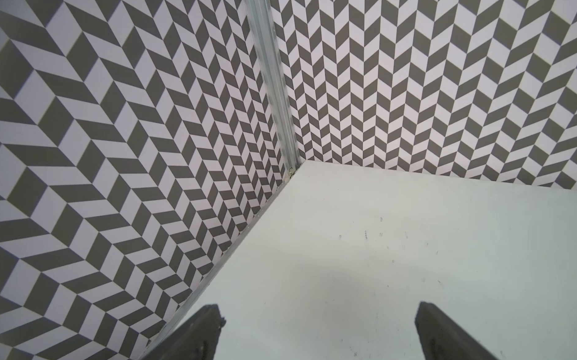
Euclidean distance the surface at 81,296 to the surface at 114,99: 21.0 cm
range to the surface at 81,296: 25.2 cm
camera distance the surface at 299,43 minus the surface at 514,42: 13.6 cm
lens-to-surface at 114,99 distance: 25.0 cm
closer: the surface at 426,34 or the surface at 226,170: The surface at 426,34
